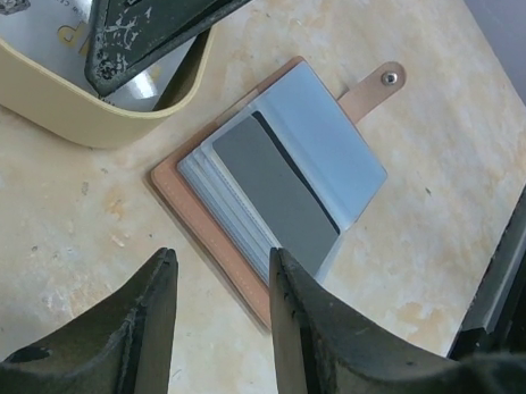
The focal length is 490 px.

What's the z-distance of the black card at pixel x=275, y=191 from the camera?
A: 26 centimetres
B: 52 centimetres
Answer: A
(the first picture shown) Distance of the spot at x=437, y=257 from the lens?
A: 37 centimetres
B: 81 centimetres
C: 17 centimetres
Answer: A
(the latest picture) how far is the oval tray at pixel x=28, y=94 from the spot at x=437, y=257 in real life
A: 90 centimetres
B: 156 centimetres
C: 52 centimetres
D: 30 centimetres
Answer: D
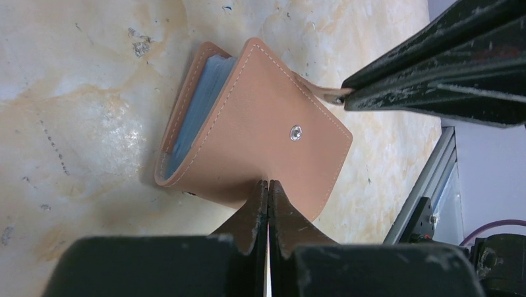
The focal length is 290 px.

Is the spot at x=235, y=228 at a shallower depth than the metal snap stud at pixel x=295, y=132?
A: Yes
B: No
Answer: A
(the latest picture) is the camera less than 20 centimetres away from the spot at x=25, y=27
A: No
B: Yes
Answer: B
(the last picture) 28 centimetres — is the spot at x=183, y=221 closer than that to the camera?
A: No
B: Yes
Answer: B
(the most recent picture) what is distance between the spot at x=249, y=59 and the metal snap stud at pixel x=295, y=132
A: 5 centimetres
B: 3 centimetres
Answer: A
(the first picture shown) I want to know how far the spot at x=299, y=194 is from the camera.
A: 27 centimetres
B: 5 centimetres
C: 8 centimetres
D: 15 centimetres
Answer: A
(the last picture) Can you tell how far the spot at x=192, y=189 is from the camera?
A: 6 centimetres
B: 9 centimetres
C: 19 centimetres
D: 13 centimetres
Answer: D
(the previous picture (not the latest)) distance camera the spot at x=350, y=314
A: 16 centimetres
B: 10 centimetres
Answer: B
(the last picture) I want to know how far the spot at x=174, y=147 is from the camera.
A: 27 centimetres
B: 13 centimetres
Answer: B
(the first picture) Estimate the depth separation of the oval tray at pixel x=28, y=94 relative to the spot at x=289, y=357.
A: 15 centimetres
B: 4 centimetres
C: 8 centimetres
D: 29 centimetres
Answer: C
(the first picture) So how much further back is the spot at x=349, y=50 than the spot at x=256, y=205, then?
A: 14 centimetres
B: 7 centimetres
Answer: A
